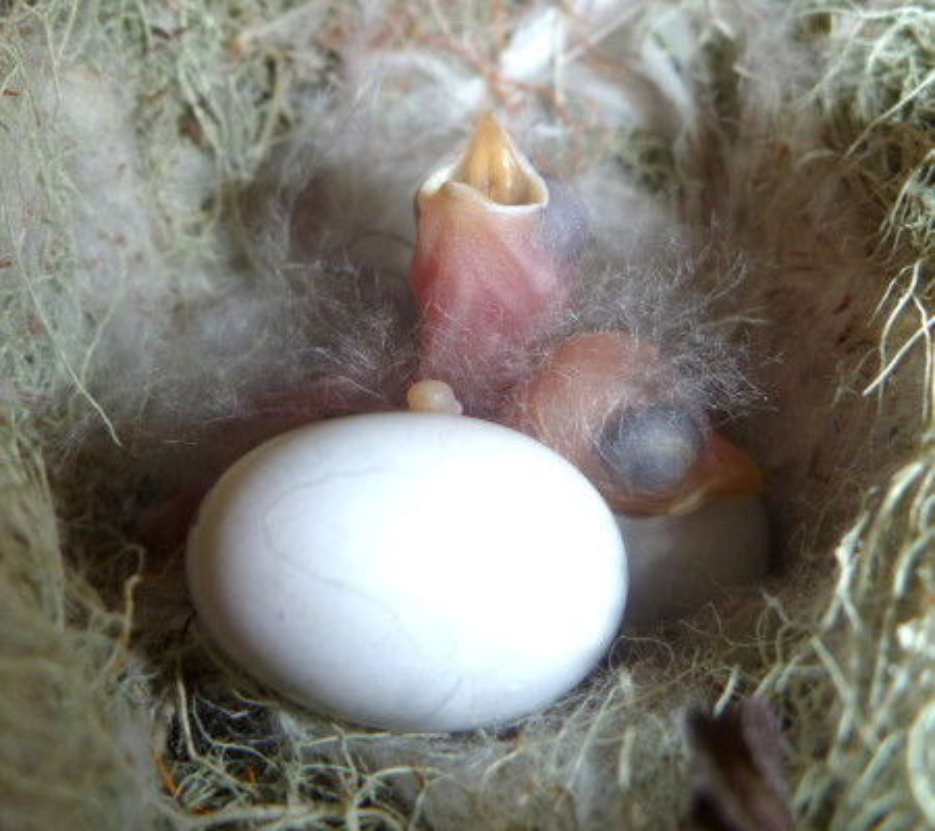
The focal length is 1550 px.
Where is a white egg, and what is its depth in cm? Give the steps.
Position in the image: (408, 572)
Endpoints: (188, 551), (624, 588)
Size in the image = sqrt((624 - 188)^2 + (588 - 551)^2) = 438 px
Physical size ≈ 1.8 cm
Depth = focal length * physical size / size in the image = 1550 * 1.8 / 438 = 6.4 cm
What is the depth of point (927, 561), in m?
0.061
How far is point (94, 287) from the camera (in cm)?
7.9
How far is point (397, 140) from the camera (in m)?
0.086
